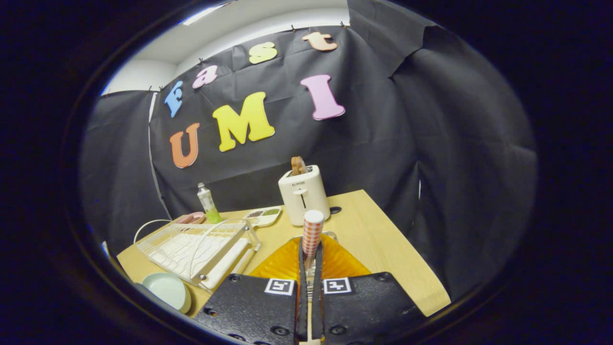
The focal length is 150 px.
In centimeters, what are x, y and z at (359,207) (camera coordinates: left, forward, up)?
(-15.8, 47.3, -11.4)

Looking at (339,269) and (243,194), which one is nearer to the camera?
(339,269)

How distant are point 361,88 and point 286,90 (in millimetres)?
395

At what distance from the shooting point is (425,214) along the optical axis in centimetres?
66.4

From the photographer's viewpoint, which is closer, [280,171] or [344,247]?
[344,247]

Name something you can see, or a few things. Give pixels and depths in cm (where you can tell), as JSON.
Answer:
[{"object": "ribbed orange basket", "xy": [282, 263], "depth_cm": 9.0}, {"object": "white toaster", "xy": [303, 194], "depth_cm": 40.6}, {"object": "green tube", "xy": [208, 203], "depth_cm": 52.5}, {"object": "white wire dish rack", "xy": [197, 249]}, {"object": "pale green plate", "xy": [167, 289]}, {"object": "small divided dish", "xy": [265, 215], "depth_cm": 56.1}]

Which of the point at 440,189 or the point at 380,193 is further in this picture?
the point at 380,193

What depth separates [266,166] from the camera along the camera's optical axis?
2.445 feet

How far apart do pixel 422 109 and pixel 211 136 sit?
1.09 meters

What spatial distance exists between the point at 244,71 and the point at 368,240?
1103 millimetres

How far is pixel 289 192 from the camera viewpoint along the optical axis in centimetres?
41.4

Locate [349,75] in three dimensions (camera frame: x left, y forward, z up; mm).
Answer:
(-207, 638, 624)

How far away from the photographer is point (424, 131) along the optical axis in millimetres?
539

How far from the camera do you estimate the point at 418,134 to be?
59.6 centimetres

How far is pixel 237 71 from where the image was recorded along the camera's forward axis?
651 mm

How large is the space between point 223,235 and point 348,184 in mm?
605

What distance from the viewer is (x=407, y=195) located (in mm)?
735

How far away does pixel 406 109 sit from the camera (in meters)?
0.61
